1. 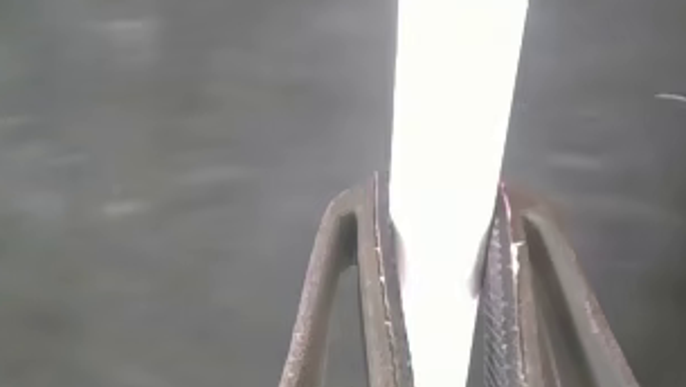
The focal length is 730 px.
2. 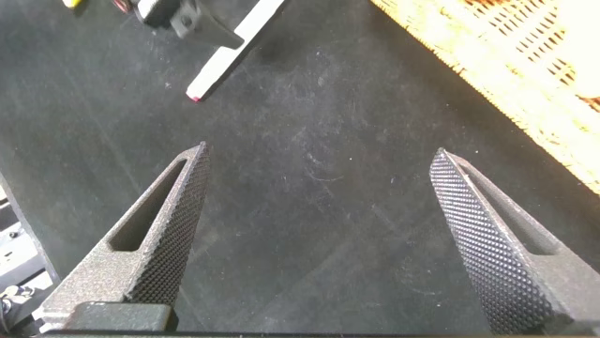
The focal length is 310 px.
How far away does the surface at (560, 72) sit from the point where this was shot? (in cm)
Approximately 23.8 centimetres.
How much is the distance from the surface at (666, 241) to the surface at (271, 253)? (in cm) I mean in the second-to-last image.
Approximately 14.4 centimetres.
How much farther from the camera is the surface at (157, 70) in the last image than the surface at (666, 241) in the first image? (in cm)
13.1 centimetres.
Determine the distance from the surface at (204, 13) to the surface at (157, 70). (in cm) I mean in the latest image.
Approximately 13.6 centimetres.
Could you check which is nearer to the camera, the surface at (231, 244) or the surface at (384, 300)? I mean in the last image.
The surface at (384, 300).
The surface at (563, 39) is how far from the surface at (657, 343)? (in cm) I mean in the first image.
Approximately 10.0 centimetres.
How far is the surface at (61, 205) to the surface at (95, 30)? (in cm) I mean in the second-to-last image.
Approximately 8.9 centimetres.
